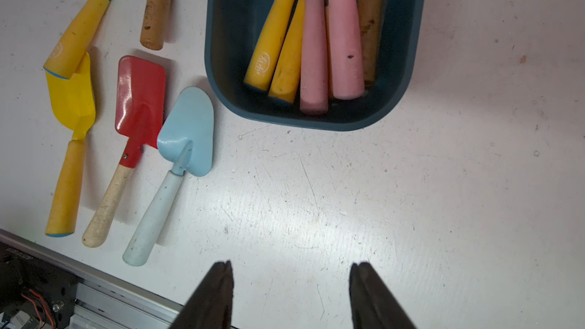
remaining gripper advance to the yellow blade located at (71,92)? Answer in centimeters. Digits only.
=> 23.8
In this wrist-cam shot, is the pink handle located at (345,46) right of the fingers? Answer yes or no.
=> Yes
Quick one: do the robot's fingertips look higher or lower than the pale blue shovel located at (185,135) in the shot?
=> Lower
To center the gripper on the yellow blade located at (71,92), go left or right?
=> left
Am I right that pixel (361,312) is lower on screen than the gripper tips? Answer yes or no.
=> Yes
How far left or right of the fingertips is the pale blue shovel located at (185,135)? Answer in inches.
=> left by 5.1
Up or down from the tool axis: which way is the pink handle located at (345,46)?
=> up
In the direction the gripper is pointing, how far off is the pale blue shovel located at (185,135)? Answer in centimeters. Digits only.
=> 19.5
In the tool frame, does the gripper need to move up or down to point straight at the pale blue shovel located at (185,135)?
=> down
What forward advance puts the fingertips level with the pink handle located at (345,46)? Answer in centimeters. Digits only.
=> 14.1
